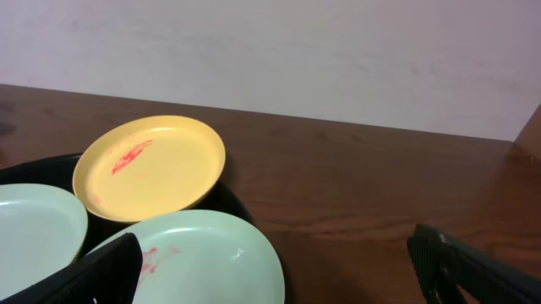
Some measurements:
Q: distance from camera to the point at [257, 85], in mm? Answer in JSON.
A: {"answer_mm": 589}
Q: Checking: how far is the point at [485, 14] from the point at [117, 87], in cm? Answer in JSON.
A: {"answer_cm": 75.4}
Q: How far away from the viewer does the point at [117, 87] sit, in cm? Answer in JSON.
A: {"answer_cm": 59.7}
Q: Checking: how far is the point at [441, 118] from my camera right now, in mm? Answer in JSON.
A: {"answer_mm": 618}
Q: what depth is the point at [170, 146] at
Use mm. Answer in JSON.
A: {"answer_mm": 391}
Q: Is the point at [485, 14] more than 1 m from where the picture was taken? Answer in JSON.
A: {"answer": false}
